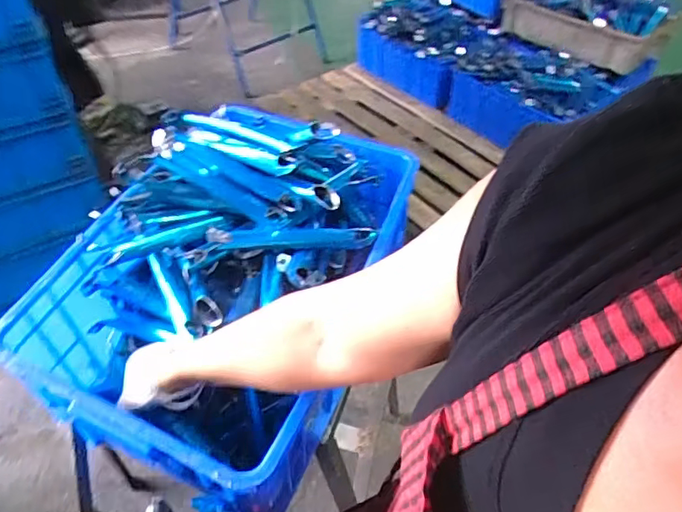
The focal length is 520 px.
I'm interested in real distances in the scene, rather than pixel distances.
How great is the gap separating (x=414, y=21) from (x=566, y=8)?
559 millimetres

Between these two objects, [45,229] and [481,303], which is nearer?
[481,303]

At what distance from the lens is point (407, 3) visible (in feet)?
6.965

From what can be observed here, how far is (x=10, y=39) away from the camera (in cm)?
108.9

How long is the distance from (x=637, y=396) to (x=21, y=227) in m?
1.478

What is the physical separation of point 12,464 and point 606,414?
0.555 metres

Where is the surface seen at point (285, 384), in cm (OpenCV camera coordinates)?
(-4.8, 11.0, 44.6)

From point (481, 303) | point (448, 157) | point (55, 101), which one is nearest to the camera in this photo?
point (481, 303)

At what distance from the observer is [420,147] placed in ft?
6.469

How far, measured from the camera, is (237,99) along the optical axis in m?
2.540

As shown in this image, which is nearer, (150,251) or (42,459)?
(42,459)

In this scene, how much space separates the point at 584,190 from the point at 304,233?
465 millimetres

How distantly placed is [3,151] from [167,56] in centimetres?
162.4

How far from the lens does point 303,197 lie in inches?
25.66

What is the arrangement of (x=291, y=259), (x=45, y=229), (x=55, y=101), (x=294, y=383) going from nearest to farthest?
1. (x=294, y=383)
2. (x=291, y=259)
3. (x=55, y=101)
4. (x=45, y=229)

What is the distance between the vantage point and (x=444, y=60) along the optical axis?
6.597 ft

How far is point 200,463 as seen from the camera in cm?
48.9

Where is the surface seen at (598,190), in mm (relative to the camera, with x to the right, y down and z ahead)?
(101, -26, 202)

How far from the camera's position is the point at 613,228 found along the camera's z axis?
200 millimetres

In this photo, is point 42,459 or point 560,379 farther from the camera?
point 42,459

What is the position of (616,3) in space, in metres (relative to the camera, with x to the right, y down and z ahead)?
(0.974, -0.892, 1.830)

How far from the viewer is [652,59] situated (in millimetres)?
1860

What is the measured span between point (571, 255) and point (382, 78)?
2.080 metres
